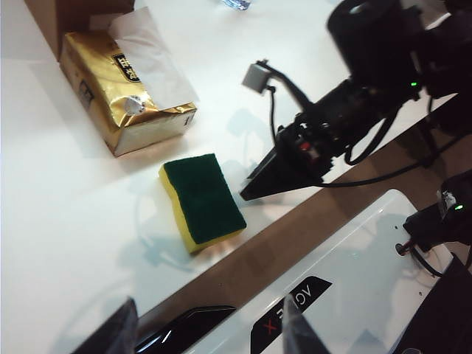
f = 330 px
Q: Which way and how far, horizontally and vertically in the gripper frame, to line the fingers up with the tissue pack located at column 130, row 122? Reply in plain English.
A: Shift 11.2 centimetres to the left and 4.1 centimetres down.
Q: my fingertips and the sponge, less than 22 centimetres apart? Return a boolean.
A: false
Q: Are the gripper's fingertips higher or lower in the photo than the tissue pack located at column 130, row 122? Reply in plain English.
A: In the photo, the gripper's fingertips appear lower than the tissue pack located at column 130, row 122.
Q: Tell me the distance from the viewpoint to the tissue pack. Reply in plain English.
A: 35.5 centimetres from the camera.
